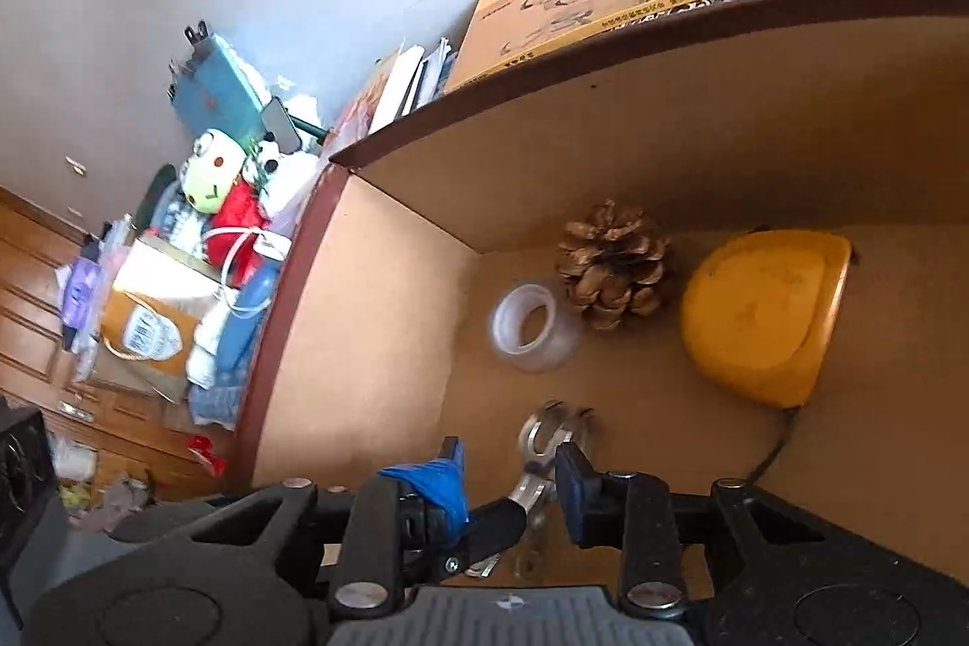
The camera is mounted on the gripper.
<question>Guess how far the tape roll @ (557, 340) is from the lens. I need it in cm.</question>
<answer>21.5 cm, roughly.</answer>
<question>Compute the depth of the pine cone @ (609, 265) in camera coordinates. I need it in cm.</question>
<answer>The camera is 18.4 cm from the pine cone @ (609, 265).</answer>
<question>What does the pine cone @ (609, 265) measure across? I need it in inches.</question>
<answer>1.7 in or so.</answer>
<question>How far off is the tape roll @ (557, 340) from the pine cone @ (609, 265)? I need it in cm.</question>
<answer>Roughly 4.6 cm.</answer>
